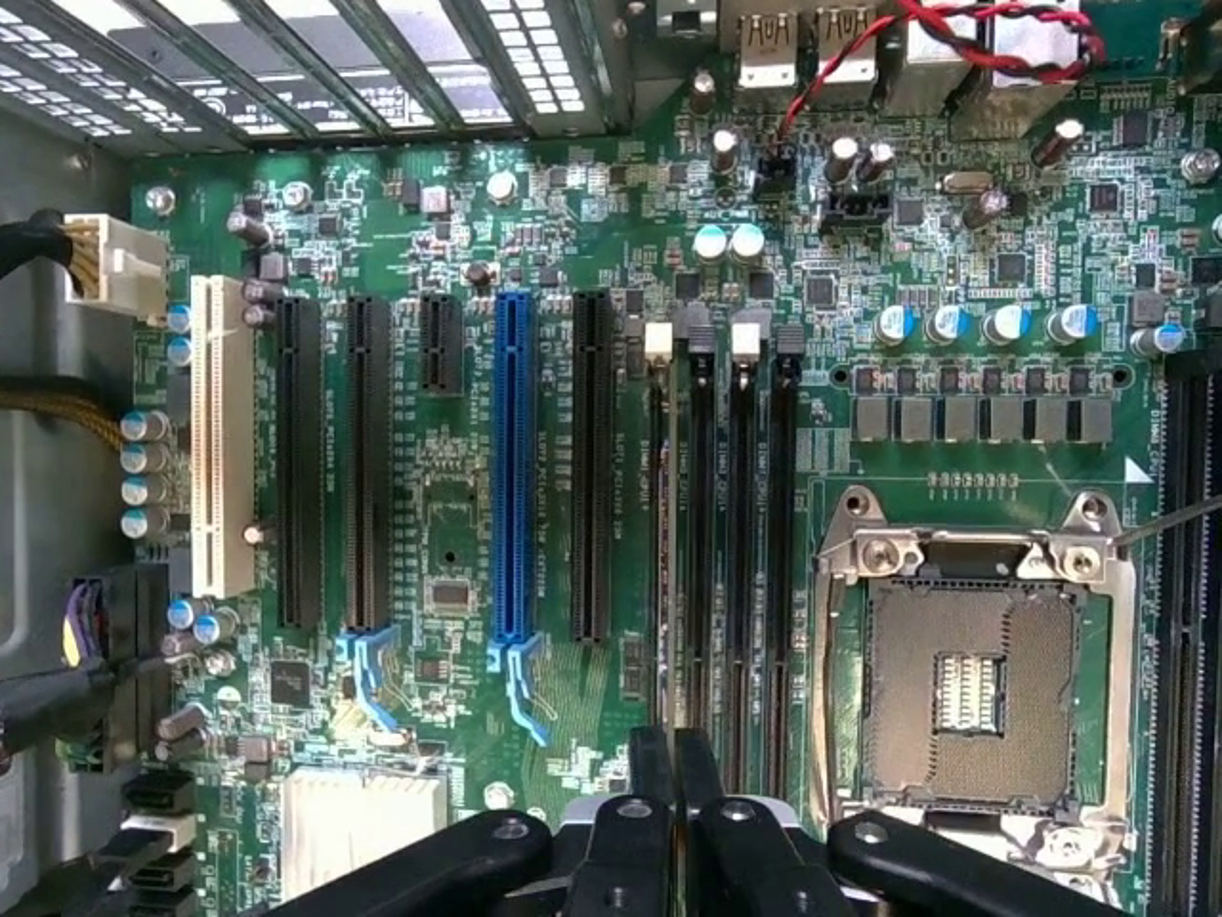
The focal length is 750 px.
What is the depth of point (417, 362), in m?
0.20
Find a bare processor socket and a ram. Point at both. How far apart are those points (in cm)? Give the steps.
Bare processor socket: pixel (963, 686), depth: about 18.8 cm
Ram: pixel (661, 556), depth: about 19.5 cm
Gap across the image: about 8.2 cm
Depth gap = 19.5 - 18.8 = 0.7 cm
Total distance = sqrt(gap across the image^2 + depth gap^2) = sqrt(8.2^2 + 0.7^2) = 8.2 cm
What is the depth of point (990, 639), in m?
0.19
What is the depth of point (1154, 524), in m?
0.17
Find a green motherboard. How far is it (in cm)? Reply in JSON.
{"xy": [449, 507], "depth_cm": 20.6}
